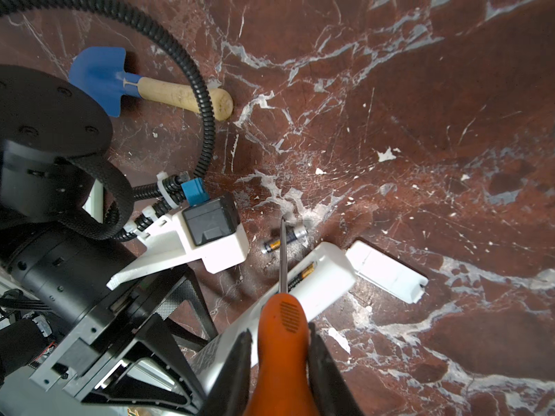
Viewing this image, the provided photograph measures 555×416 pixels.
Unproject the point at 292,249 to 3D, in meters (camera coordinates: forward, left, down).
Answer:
(0.215, -0.013, 0.036)

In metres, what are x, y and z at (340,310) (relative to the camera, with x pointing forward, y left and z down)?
(0.211, -0.057, 0.087)

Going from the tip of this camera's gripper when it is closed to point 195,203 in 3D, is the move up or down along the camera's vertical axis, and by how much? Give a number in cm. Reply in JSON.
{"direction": "up", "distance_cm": 5.4}

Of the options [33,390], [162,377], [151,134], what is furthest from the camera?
[33,390]

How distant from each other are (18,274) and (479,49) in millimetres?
315

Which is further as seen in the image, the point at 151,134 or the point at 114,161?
the point at 114,161

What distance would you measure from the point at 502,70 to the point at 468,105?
0.023m

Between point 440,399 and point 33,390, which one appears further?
point 33,390

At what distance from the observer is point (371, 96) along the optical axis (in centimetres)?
16.9

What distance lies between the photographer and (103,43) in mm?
239

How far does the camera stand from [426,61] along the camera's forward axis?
0.154m

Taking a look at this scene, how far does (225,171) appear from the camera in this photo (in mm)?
222

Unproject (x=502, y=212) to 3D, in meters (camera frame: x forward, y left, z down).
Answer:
(0.157, -0.150, 0.003)

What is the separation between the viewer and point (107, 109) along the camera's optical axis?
0.240m

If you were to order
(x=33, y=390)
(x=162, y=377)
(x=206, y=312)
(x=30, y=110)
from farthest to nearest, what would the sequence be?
1. (x=33, y=390)
2. (x=206, y=312)
3. (x=162, y=377)
4. (x=30, y=110)

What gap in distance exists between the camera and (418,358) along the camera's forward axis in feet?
0.643

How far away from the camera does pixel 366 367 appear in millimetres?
214

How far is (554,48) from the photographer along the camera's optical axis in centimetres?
13.4

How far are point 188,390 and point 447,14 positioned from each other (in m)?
0.287

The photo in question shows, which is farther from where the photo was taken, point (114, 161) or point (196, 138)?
point (114, 161)

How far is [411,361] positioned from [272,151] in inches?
8.11

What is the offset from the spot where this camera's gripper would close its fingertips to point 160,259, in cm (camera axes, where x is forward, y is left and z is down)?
(6.3, 7.7, -1.9)

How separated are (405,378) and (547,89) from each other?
0.720 feet

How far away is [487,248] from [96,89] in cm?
36.9

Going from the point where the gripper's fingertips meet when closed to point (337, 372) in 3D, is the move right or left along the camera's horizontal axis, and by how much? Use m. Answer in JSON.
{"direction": "right", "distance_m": 0.019}

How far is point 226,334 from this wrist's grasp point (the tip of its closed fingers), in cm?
13.1

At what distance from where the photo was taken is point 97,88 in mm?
240
